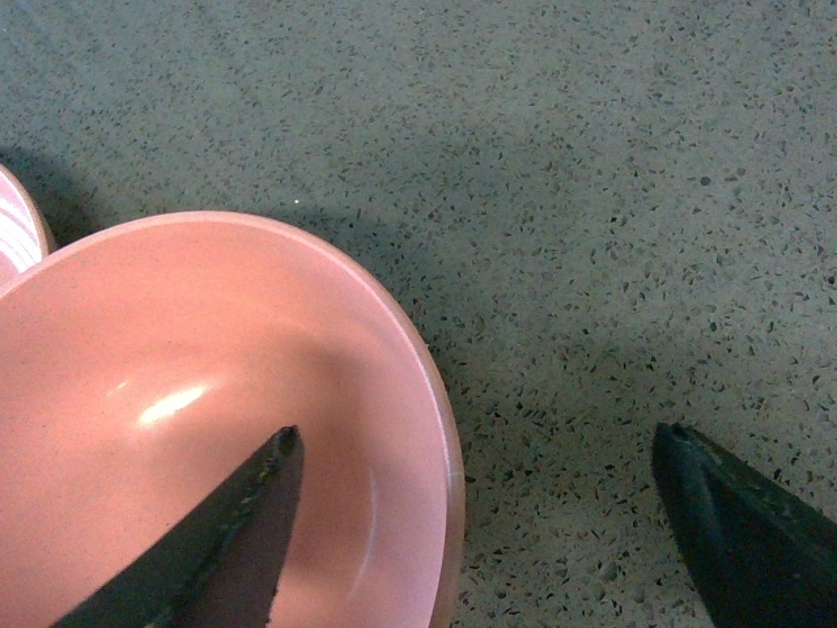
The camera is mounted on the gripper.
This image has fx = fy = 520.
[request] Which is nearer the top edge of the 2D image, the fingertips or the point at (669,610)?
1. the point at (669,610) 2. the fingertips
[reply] 2.
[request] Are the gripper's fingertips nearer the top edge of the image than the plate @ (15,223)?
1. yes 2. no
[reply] 2.
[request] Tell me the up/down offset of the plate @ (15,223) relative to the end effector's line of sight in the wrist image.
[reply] Up 0.6 centimetres
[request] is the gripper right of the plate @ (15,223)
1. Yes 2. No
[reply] 1.
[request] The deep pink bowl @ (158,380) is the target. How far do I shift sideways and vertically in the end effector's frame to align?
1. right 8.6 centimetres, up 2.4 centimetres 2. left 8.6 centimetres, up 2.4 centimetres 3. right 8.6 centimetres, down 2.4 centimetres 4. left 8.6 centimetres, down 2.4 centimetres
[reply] 4.
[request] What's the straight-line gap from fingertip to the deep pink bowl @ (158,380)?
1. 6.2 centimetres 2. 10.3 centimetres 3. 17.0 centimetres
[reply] 2.
